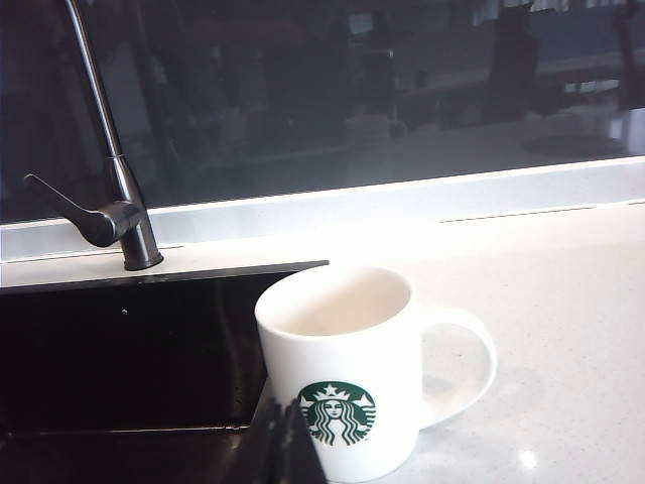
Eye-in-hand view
distance the mug at [343, 368] and the spot at [164, 170]
Answer in m.
0.517 metres.

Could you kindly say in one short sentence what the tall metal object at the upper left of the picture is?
It is a kitchen tap.

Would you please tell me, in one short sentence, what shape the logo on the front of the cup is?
The logo is round.

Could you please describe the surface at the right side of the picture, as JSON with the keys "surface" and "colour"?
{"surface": "countertop", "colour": "white"}

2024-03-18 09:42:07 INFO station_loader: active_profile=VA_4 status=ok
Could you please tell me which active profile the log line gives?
The active profile is VA_4.

Determine whether the mug at [343, 368] is positioned at a distance of less than 0.08 metres from the camera. Return a boolean.
False

